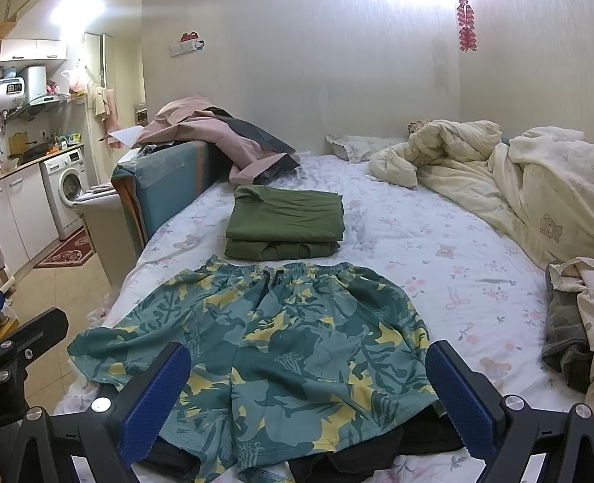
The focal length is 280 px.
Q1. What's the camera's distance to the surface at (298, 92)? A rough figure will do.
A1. 1.55 m

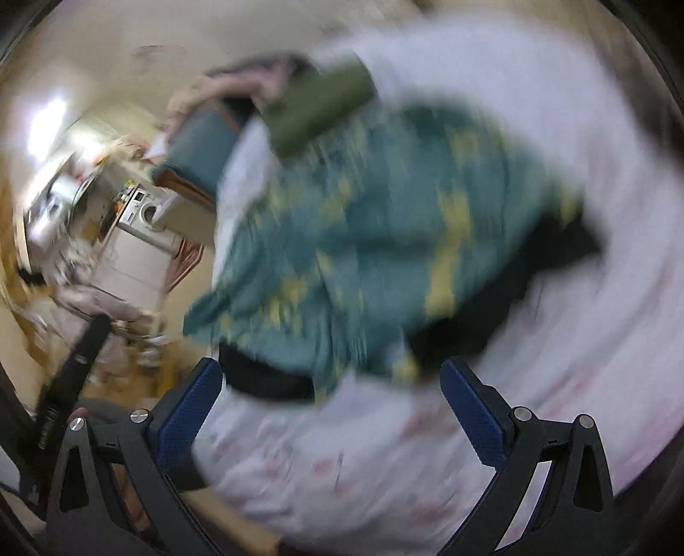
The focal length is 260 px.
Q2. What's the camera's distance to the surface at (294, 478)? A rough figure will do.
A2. 0.20 m

